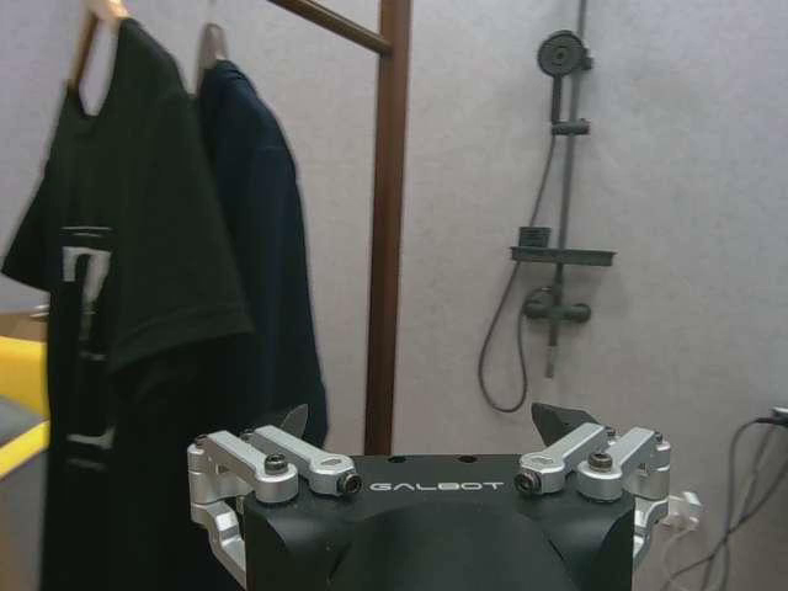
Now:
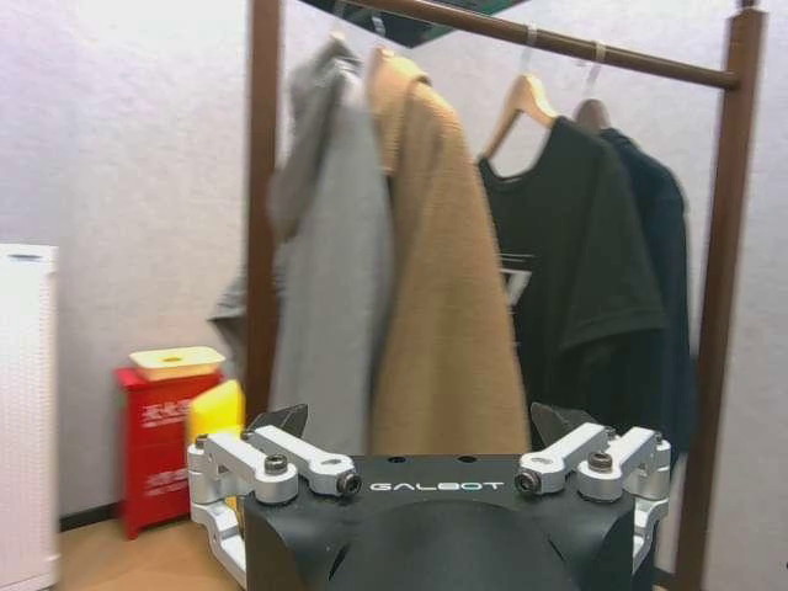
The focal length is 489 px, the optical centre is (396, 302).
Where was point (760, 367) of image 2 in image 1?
[592, 356]
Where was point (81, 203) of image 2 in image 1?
out of view
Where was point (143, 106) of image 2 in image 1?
out of view
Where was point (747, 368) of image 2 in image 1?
[581, 357]
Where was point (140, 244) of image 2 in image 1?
out of view
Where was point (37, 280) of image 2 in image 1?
out of view
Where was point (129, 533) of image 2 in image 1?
out of view
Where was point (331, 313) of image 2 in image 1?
out of view
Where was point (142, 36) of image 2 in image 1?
out of view
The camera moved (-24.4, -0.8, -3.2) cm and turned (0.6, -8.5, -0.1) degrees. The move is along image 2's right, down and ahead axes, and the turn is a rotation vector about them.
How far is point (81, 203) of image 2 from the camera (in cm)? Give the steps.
Same point in image 1: out of view, so can't triangulate
Estimated depth ≈ 169.4 cm
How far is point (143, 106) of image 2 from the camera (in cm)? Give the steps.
Same point in image 1: out of view, so can't triangulate
Estimated depth ≈ 176.5 cm
